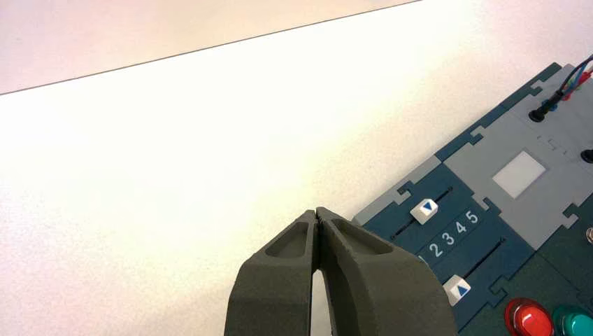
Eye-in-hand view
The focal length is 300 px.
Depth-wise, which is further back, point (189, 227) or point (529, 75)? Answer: Point (529, 75), by depth.
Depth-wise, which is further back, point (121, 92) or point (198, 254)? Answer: Point (121, 92), by depth.
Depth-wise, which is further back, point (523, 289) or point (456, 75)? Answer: Point (456, 75), by depth.
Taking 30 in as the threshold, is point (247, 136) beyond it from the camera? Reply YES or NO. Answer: NO
